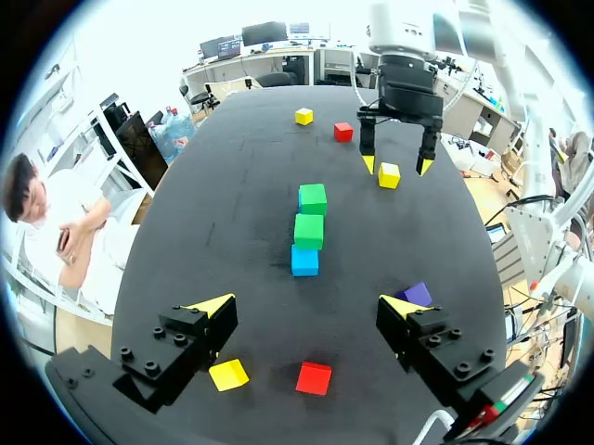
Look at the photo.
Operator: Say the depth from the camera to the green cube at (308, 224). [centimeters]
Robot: Relative to the camera, the green cube at (308, 224) sits at a depth of 20.9 centimeters.
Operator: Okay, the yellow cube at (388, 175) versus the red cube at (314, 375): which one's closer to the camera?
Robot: Comparing how far the yellow cube at (388, 175) and the red cube at (314, 375) are from the camera, the nearer is the red cube.
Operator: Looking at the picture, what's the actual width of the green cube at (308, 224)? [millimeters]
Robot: The width across the green cube at (308, 224) works out to 30 millimeters.
